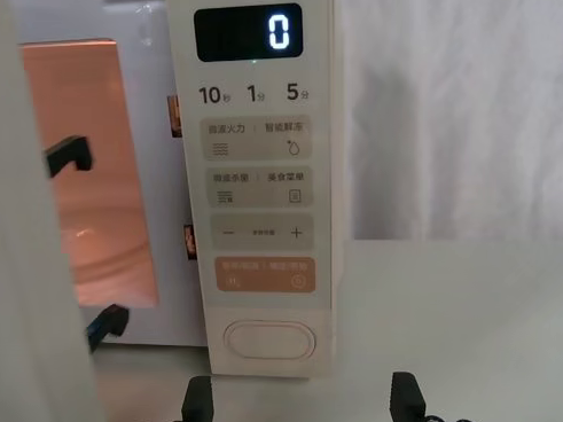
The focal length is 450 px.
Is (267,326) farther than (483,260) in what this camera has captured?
No

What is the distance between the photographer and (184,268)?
289 millimetres

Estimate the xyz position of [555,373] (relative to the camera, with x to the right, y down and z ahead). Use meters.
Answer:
(0.188, 0.111, 0.301)

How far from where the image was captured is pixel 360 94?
576mm

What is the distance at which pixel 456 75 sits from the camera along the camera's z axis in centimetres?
55.4

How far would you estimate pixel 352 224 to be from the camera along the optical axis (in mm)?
628

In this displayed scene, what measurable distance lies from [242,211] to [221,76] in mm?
72

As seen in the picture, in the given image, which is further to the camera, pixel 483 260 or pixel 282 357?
pixel 483 260

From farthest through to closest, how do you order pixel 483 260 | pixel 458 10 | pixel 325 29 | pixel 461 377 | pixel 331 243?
pixel 458 10
pixel 483 260
pixel 461 377
pixel 331 243
pixel 325 29

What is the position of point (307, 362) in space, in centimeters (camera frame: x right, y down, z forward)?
(1.7, 9.7, 28.3)

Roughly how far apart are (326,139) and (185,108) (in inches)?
2.95

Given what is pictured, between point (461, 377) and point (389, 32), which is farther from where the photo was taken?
point (389, 32)

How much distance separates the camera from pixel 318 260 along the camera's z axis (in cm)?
25.8

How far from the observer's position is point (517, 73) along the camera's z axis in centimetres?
54.6

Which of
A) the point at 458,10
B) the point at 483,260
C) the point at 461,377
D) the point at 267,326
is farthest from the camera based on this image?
the point at 458,10

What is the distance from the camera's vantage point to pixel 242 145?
24.1cm

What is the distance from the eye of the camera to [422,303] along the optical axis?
0.39 meters

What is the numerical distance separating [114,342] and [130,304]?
4.5cm

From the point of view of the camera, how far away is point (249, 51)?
0.23 m

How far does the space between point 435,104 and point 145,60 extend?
425mm

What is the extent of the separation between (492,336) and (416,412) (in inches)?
9.00

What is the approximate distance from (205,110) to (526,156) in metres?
0.48

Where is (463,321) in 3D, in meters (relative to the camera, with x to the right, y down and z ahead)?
(0.149, 0.091, 0.364)
